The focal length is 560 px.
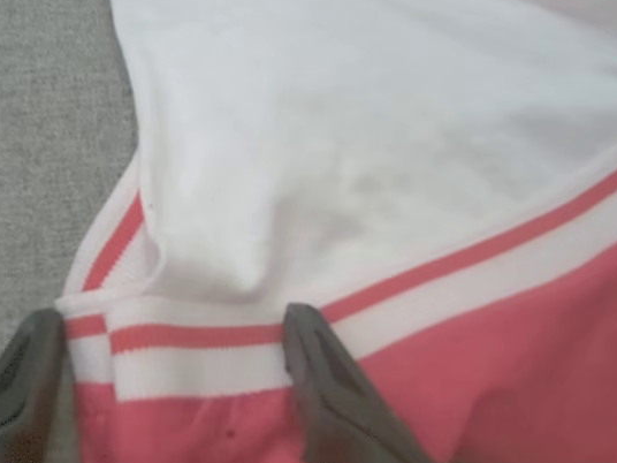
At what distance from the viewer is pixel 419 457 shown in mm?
76

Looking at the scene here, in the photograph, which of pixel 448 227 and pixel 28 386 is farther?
pixel 448 227

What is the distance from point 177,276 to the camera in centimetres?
9.7

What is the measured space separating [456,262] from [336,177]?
0.090 feet

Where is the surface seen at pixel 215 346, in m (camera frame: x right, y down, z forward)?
(-0.016, 0.020, 0.096)

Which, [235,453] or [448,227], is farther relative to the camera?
[448,227]

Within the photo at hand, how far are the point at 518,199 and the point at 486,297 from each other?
0.025 metres

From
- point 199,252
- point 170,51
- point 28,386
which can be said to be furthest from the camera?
point 170,51

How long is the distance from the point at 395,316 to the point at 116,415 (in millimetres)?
53

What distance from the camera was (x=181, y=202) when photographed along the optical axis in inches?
4.22

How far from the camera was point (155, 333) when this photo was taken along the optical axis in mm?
92

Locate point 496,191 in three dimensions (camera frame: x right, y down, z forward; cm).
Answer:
(3.7, -0.8, 12.6)

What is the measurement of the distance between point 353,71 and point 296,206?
0.036 metres

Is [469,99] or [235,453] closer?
[235,453]

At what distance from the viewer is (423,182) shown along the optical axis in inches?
4.80

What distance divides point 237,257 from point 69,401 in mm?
40

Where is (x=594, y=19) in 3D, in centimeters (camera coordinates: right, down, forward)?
(6.4, -4.8, 15.0)

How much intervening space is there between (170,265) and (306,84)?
0.168 feet

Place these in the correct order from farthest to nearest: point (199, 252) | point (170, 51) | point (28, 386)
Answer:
point (170, 51) > point (199, 252) > point (28, 386)

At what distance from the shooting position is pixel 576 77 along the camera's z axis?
14.1cm

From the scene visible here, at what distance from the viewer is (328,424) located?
0.081m

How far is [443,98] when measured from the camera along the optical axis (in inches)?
5.15

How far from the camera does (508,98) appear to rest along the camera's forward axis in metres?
0.133
